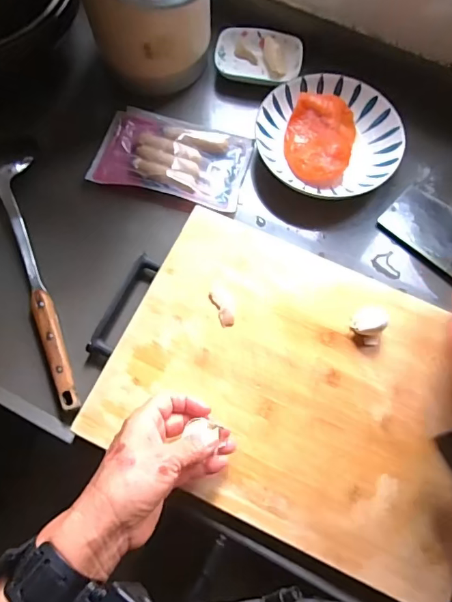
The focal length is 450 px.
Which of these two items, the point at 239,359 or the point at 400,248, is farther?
the point at 400,248

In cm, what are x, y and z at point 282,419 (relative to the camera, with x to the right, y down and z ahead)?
(5.6, 11.7, 44.4)

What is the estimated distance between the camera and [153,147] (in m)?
0.546

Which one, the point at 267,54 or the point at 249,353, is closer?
the point at 249,353

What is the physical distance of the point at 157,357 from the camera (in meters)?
0.463

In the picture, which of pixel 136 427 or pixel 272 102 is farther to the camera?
pixel 272 102

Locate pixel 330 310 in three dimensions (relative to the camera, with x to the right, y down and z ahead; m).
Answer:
(0.112, 0.010, 0.479)

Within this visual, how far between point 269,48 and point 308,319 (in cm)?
37.9

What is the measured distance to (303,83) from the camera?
571 millimetres

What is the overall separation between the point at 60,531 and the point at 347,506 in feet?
0.848

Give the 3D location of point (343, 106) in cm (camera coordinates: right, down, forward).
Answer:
(14.8, -24.5, 56.7)

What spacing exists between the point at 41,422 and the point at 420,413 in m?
0.386

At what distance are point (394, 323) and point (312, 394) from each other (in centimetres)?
11.7

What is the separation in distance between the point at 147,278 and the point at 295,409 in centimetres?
21.8

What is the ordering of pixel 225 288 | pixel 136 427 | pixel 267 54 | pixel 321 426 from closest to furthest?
pixel 136 427 < pixel 321 426 < pixel 225 288 < pixel 267 54

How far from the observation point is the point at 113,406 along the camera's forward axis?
0.446 meters

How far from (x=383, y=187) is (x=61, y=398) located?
1.405ft

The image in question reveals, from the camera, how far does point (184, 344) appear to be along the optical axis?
468mm

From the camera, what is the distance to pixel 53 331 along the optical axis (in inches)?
18.80

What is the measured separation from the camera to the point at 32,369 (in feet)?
1.637

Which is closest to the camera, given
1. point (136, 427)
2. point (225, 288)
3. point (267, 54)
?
point (136, 427)

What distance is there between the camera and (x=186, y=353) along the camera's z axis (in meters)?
0.465

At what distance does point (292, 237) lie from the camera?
1.765 feet
